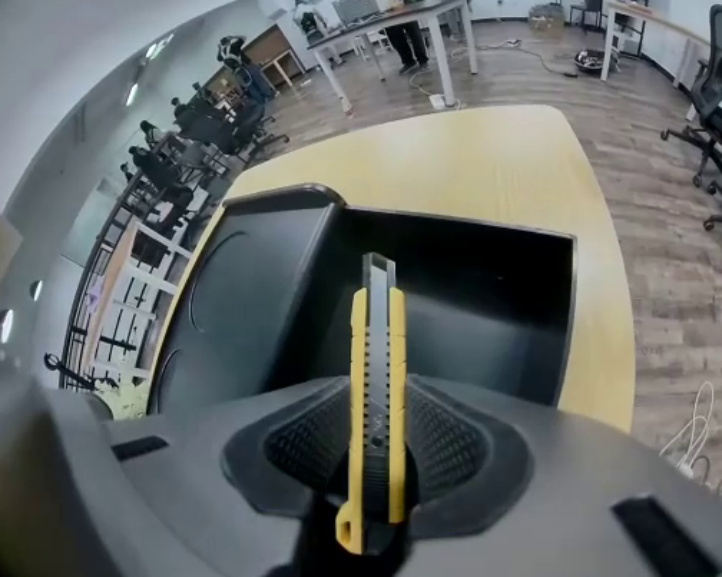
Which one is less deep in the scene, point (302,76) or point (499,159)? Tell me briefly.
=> Of point (302,76) and point (499,159), the one in front from the camera's view is point (499,159).
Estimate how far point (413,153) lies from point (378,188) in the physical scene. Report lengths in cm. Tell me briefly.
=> Taking depth into account, point (378,188) and point (413,153) are 5.7cm apart.
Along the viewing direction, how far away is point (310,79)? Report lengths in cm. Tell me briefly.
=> Point (310,79) appears at a camera distance of 316.6cm.
